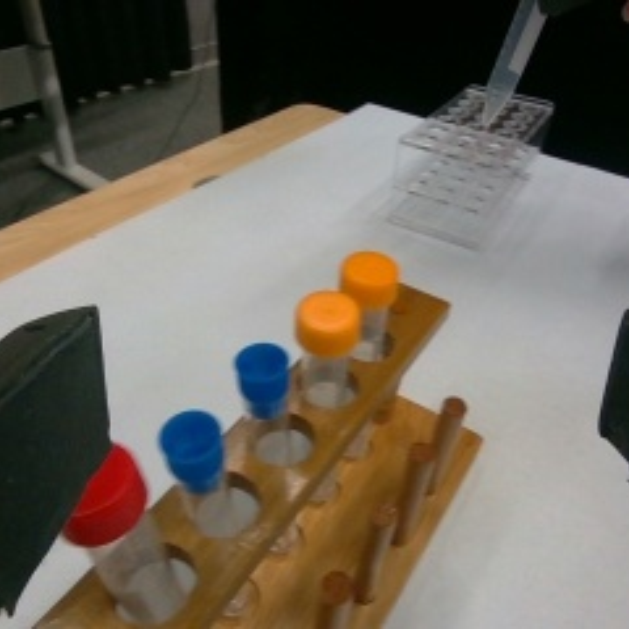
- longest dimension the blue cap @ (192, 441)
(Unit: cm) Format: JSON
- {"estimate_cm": 2.1}
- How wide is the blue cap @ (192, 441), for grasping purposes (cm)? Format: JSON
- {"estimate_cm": 1.5}
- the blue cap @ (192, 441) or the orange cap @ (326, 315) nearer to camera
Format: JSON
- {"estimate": "blue cap"}
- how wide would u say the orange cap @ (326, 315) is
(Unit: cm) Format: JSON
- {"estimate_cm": 2.0}
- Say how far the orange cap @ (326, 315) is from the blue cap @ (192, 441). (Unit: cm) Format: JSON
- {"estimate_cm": 5.9}
